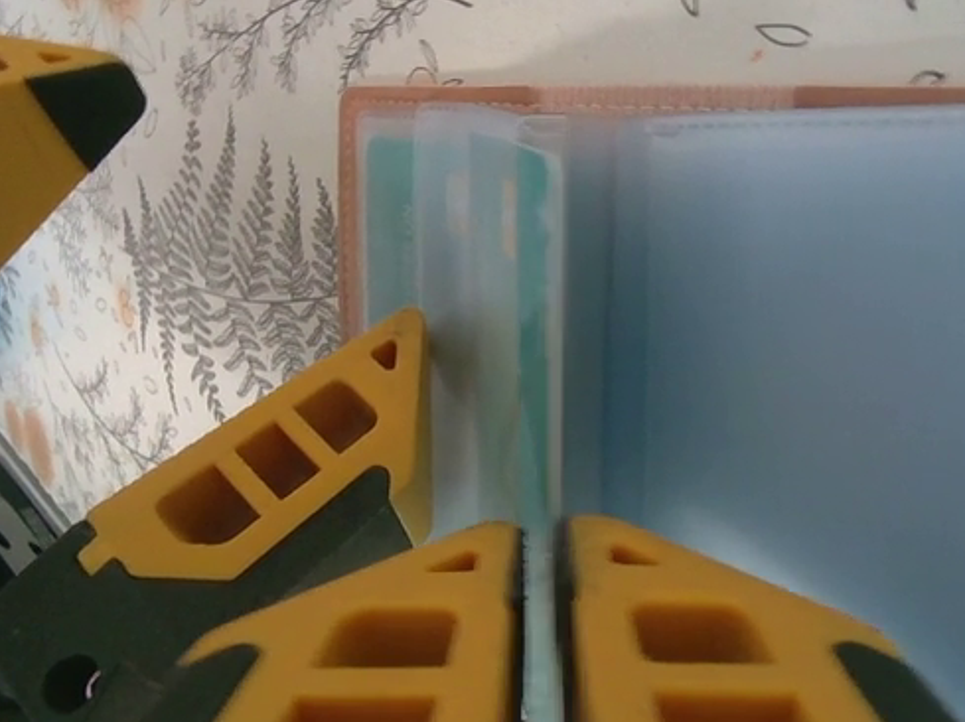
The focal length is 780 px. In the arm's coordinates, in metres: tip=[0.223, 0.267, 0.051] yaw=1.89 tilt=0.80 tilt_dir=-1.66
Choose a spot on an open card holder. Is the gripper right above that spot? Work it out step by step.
Open card holder: pixel (853, 397)
Going straight down, the gripper lands at: (699, 470)
Gap right in the picture: about 0.023 m
Gap up in the picture: about 0.017 m
Picture right, in the arm's axes = (cos(yaw), sin(yaw)) = (cos(1.89), sin(1.89)) = (-0.314, 0.949)
Picture up, in the arm's axes = (-sin(yaw), cos(yaw)) = (-0.949, -0.314)
Move = gap right * picture right + gap up * picture up = 0.023 * (-0.314, 0.949) + 0.017 * (-0.949, -0.314) = (-0.023, 0.016) m
New position = tip + move = (0.223, 0.267) + (-0.023, 0.016) = (0.200, 0.283) m
Length of the move = sqrt((-0.023)^2 + 0.016^2) = 0.028 m
Lined up (within 0.02 m)? 0.028 >= 0.02, so no
